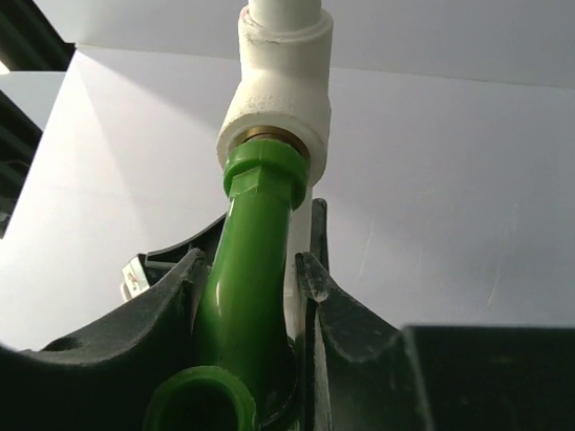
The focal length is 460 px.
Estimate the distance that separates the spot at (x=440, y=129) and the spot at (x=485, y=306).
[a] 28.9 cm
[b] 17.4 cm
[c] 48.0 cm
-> a
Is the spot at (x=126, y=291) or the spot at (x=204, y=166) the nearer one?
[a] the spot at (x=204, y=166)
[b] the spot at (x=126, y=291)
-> b
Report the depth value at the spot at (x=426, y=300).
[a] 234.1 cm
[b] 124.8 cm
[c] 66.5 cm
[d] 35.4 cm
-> c
